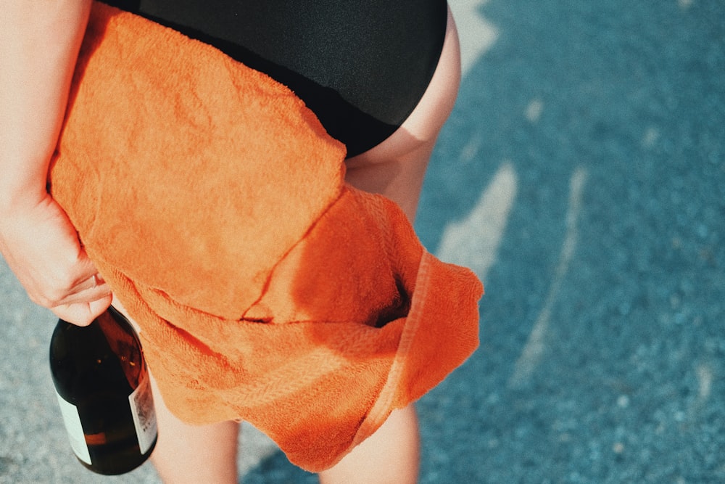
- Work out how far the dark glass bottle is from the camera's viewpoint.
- 95.1 cm
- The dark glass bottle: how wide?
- 9.0 cm
